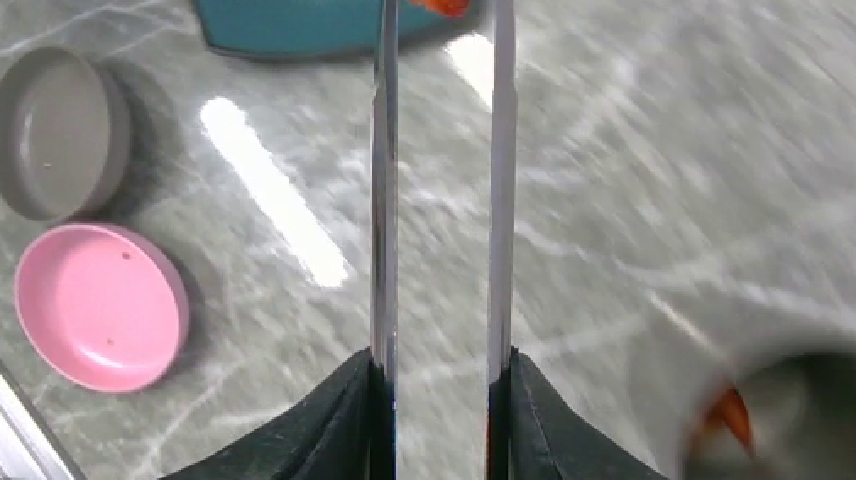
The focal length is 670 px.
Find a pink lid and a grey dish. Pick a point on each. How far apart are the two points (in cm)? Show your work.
Pink lid: at (100, 296), depth ~ 44.0 cm
Grey dish: at (58, 136), depth ~ 43.8 cm
Gap in the image plane ~ 11.0 cm
Depth gap = 44.0 - 43.8 = 0.2 cm
Straight-line distance = sqrt(gap in the image plane**2 + depth gap**2) = sqrt(11.0**2 + 0.2**2) = 11.0 cm
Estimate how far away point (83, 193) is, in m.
0.430
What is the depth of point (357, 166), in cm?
41.9
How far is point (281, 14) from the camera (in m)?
0.398
